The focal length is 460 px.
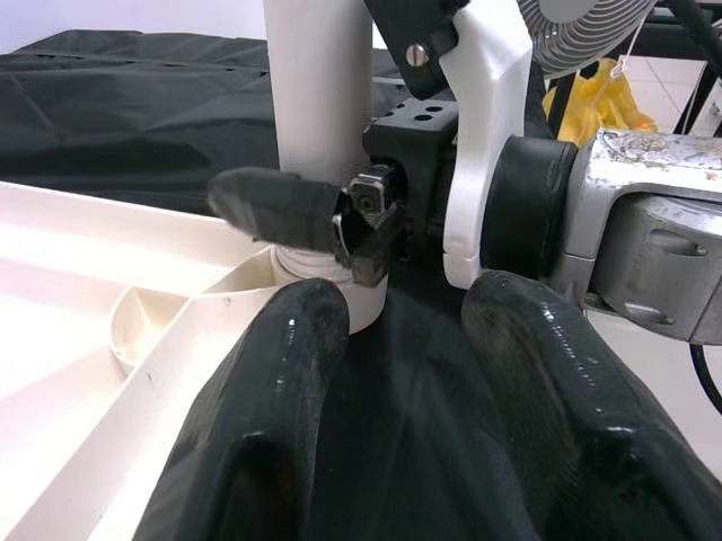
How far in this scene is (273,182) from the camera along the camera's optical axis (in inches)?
6.02

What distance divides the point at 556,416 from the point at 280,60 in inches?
5.89

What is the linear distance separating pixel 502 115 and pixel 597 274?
0.052m

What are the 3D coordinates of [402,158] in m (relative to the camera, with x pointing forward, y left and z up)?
(0.138, -0.011, 0.035)

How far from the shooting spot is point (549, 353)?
6.5 cm

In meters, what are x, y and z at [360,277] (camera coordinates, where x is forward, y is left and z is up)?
(0.144, 0.002, -0.002)

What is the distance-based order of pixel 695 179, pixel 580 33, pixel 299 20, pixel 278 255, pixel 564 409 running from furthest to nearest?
pixel 580 33
pixel 278 255
pixel 299 20
pixel 695 179
pixel 564 409

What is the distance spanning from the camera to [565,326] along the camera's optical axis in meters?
0.068

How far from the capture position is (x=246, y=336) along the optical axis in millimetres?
73

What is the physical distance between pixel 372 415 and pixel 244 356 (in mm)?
155

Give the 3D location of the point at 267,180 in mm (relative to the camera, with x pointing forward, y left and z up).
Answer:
(154, 34, 31)

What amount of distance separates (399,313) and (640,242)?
0.153m

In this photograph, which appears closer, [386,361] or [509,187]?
[509,187]

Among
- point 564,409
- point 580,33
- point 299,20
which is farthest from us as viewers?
point 580,33

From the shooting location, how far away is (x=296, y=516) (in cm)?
6.1

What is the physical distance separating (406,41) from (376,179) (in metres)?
0.039

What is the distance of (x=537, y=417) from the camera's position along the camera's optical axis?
66 mm

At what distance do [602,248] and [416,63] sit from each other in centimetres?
7.0

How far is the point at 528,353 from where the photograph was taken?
0.069 metres

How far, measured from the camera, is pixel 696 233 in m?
0.101

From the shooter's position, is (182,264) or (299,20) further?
(182,264)

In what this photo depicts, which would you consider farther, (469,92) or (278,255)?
(278,255)

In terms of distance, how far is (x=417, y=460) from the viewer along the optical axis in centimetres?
19.5
